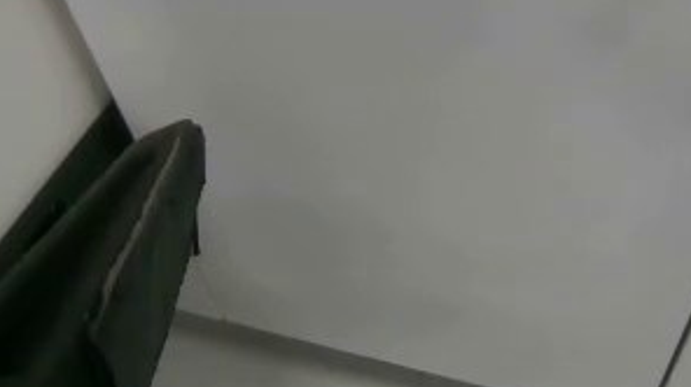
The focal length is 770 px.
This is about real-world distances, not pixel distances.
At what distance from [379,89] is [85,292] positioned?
339 mm

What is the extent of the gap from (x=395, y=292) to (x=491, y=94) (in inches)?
8.83

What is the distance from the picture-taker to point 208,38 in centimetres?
44.2

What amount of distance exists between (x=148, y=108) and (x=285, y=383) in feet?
1.211

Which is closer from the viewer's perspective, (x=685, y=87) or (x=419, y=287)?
(x=685, y=87)

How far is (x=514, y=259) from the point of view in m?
0.485

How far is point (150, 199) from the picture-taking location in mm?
105

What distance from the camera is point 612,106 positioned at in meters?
0.364

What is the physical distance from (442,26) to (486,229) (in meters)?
0.155

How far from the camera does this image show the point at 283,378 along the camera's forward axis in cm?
78.4

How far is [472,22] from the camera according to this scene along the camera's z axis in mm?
360

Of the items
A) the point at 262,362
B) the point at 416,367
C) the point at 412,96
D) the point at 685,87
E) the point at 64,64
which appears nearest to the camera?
the point at 685,87

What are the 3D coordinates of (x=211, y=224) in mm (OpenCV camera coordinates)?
(-98, 23, 595)

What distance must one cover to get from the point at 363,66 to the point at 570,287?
20.5 cm

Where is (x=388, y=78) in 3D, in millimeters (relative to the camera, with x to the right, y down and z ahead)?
(25, -63, 410)

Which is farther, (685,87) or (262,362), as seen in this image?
(262,362)

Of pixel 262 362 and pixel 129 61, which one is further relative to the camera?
pixel 262 362

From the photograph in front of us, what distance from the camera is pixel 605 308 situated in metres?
0.489

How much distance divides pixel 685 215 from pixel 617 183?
4.2 centimetres

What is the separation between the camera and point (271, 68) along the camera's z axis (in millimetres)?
440

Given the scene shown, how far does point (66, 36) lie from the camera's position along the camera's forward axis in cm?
50.5

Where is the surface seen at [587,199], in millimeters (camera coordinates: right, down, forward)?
(138, 3, 420)

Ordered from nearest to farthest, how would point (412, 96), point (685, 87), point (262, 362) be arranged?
point (685, 87)
point (412, 96)
point (262, 362)
